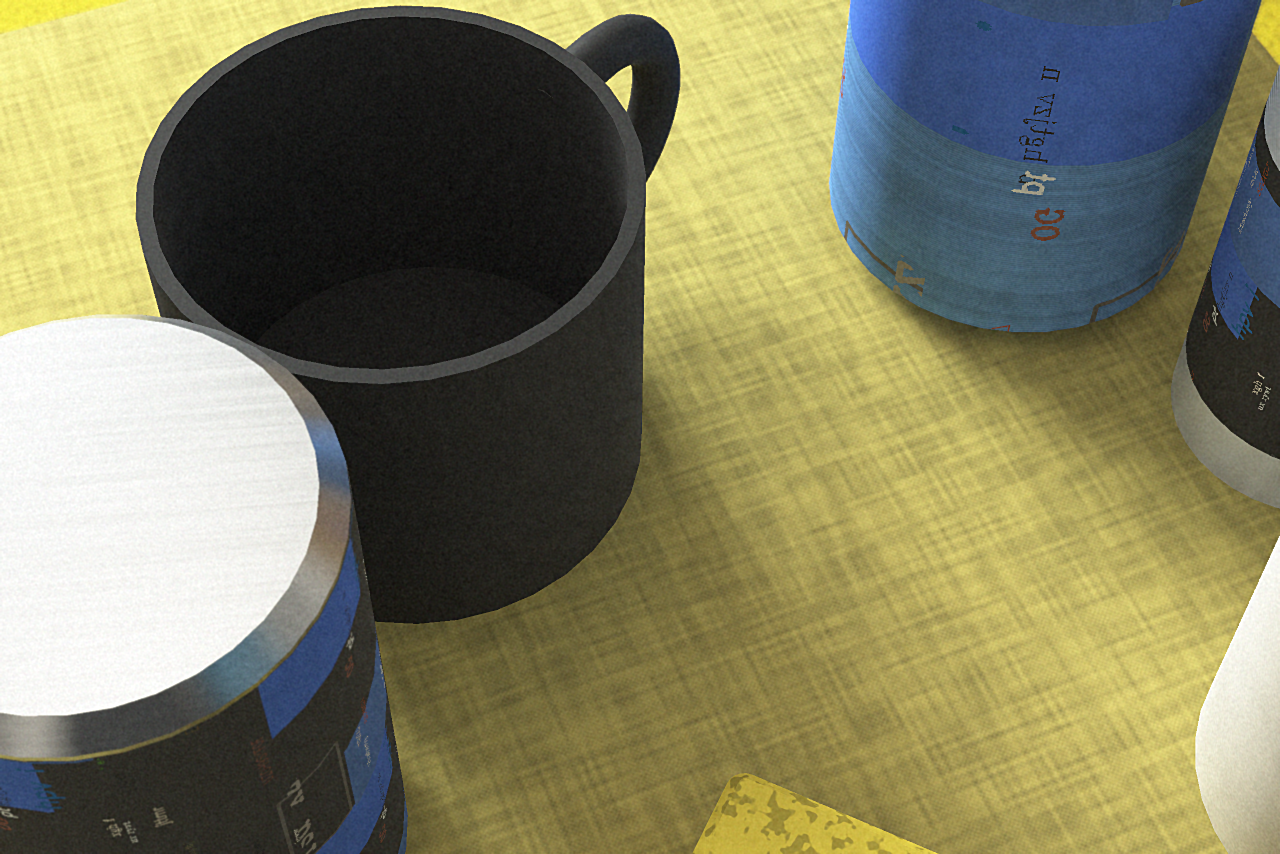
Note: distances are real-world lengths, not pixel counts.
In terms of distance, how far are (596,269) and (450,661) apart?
3.31 inches

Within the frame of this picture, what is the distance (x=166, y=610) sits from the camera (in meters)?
0.286

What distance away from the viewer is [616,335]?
37.9 cm

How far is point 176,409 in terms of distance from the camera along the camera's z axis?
0.306m

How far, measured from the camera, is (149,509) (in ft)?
0.970

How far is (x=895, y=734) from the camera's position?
40.0cm

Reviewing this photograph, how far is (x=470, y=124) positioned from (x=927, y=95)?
89mm

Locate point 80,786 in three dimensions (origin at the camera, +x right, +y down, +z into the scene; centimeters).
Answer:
(-7.4, 4.8, 28.4)

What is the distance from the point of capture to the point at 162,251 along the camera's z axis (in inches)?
14.96

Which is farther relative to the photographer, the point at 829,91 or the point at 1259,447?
the point at 829,91

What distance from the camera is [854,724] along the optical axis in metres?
0.401

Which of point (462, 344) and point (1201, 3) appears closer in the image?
point (1201, 3)

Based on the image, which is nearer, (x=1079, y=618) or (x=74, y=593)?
(x=74, y=593)

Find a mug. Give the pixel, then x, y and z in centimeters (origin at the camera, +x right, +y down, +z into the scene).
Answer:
(429,255), at (-4.5, -3.7, 45.7)

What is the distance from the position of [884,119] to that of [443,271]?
10.1 cm

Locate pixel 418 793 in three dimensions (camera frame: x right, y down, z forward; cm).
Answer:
(-4.0, 6.7, 39.2)

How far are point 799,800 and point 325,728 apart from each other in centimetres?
9.0

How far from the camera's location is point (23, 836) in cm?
29.8
